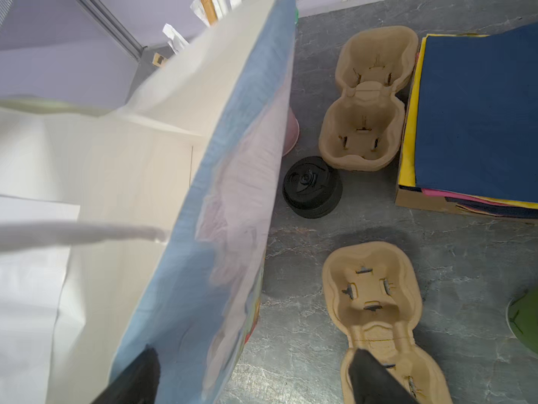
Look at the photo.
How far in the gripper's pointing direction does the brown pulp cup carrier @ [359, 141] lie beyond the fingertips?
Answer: about 33.6 centimetres
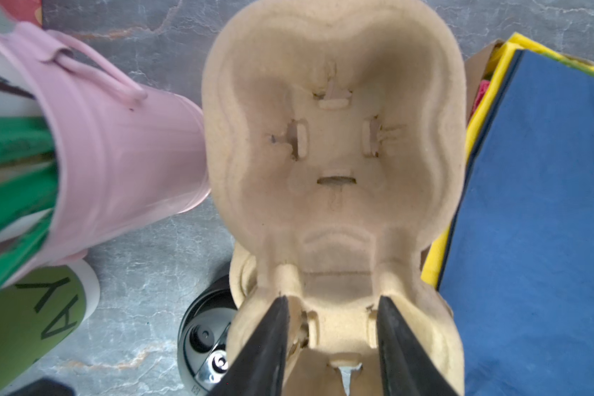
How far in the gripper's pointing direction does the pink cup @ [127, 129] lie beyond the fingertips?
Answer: about 4.6 centimetres
